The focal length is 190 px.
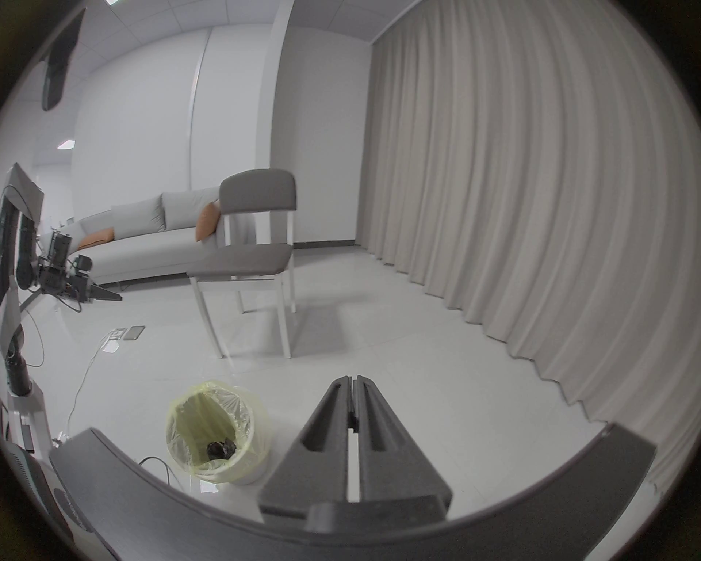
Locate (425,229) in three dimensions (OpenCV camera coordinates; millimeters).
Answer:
(608, -408, 1416)

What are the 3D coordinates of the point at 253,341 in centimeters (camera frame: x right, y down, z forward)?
(-48.8, 30.4, 86.8)

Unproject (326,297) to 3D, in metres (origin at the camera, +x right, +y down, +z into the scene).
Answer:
(-0.161, 0.113, 1.326)

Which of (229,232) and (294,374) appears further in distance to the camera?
(229,232)

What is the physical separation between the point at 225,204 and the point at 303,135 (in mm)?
1612

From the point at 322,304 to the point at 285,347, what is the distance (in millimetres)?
483

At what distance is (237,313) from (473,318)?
59.04 inches

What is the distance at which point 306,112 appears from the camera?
166.0 cm

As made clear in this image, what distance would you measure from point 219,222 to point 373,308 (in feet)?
4.234

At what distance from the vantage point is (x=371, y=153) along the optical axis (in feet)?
6.428

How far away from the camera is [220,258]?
66.0 cm

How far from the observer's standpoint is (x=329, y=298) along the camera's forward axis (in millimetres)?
1309

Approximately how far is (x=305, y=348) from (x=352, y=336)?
0.251 metres

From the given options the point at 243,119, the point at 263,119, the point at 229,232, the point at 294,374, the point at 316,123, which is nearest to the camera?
the point at 294,374

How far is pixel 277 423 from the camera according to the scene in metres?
0.528

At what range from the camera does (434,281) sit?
1.380 metres

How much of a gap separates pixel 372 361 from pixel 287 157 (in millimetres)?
2177

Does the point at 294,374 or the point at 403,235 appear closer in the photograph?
the point at 294,374

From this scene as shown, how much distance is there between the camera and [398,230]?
1.763 meters

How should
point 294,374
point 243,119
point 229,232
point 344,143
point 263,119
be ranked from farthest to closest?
point 344,143
point 243,119
point 263,119
point 229,232
point 294,374

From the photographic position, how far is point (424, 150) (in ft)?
4.256

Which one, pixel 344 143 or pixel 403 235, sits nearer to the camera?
pixel 403 235

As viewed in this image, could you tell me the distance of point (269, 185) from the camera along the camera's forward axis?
0.801 metres
